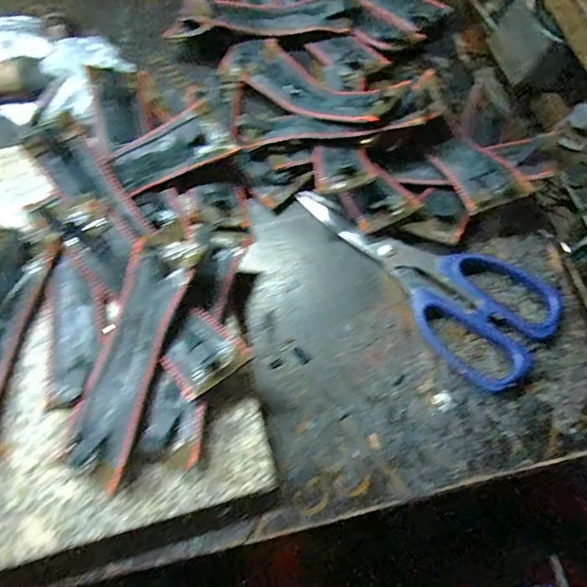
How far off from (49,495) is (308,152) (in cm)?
26.2

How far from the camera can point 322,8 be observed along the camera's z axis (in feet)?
1.27

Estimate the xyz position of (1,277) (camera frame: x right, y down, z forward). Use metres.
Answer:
(-0.180, -0.010, 0.293)

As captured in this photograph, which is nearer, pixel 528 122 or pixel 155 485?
pixel 155 485

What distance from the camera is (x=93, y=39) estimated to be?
1.205 feet

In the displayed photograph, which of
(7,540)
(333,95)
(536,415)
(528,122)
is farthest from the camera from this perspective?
(528,122)

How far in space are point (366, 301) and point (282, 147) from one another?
125 mm

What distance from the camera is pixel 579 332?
300mm

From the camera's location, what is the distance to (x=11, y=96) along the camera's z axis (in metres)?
0.38

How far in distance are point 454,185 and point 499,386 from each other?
132 millimetres

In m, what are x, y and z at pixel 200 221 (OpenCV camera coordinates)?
(-0.062, -0.048, 0.319)

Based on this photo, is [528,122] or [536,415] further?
[528,122]

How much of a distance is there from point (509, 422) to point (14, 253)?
12.40 inches

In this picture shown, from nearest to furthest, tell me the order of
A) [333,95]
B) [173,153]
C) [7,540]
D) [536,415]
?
[7,540]
[536,415]
[173,153]
[333,95]

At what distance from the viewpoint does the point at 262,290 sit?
12.59 inches

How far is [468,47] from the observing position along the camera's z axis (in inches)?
43.25

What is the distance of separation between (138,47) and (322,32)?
15.7 centimetres

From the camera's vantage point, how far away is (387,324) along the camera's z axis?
1.008ft

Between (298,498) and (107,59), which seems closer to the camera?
(298,498)

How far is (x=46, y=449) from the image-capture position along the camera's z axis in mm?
263

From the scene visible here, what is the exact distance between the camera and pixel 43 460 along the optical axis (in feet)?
0.85

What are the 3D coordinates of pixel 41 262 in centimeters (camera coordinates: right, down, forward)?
(-15.5, -1.9, 29.3)

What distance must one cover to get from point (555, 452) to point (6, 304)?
13.24 inches
